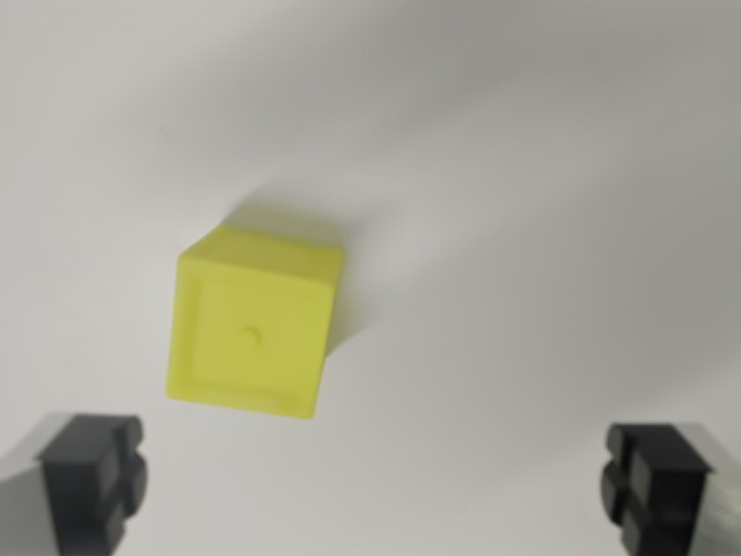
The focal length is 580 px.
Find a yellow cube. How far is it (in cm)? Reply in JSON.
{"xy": [256, 292], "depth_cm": 20.5}
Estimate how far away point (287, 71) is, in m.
0.233
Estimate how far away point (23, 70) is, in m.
0.234
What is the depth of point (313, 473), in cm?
28.6
